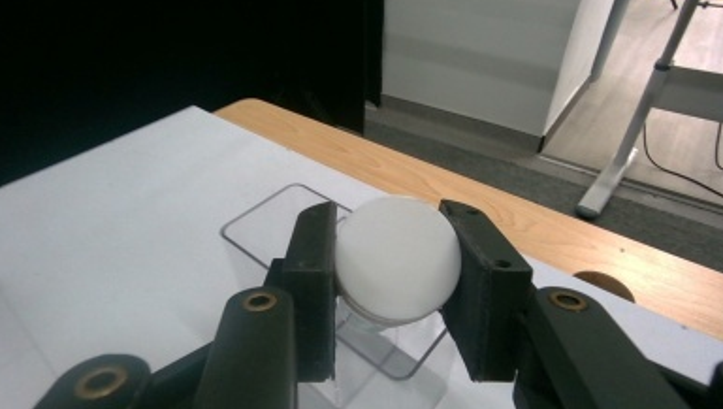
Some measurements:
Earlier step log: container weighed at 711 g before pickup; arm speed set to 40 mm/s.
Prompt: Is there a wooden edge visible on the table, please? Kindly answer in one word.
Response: Yes

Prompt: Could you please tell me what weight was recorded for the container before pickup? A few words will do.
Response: 711 g

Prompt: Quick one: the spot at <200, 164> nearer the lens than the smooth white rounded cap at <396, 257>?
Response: no

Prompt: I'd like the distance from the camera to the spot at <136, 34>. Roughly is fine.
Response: roughly 87cm

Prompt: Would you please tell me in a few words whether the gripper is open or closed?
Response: Closed around an object.

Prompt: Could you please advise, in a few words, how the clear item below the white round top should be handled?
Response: Gently, keeping it upright.

